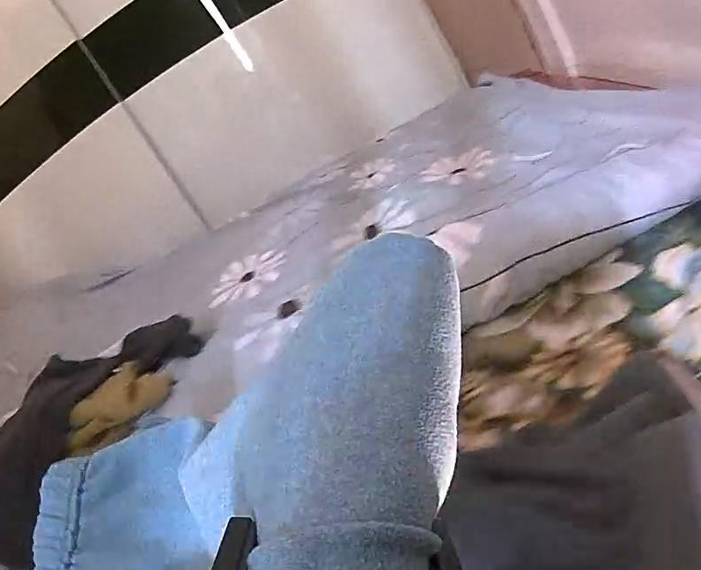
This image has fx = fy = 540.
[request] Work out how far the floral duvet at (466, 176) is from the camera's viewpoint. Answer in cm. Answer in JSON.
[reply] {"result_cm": 88.8}
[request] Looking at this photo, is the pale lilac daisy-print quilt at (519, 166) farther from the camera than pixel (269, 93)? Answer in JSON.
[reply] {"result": false}
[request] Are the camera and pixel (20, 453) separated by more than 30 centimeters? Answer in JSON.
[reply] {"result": true}
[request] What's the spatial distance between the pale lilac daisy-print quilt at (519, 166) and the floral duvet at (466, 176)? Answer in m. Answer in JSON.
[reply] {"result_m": 0.111}
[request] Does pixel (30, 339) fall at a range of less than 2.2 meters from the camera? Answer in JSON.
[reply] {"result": true}
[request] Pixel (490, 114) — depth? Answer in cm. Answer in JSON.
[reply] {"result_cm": 111.9}
